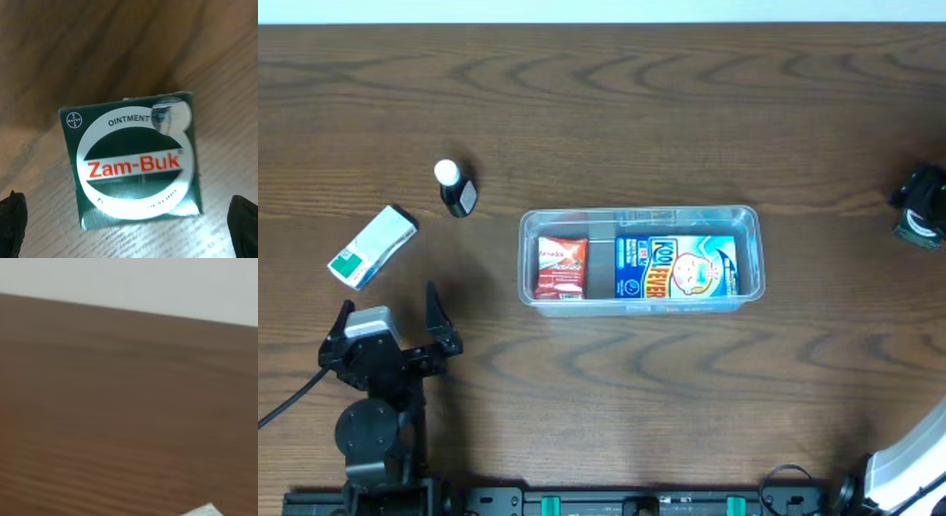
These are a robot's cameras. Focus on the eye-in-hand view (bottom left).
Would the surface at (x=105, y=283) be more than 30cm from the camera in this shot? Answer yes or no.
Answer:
Yes
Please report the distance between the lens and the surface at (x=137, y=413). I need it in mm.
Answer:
475mm
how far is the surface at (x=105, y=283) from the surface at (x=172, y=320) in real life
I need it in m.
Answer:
0.095m
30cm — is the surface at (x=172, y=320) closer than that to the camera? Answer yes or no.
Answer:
No
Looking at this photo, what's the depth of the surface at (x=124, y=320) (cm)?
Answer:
66.5cm
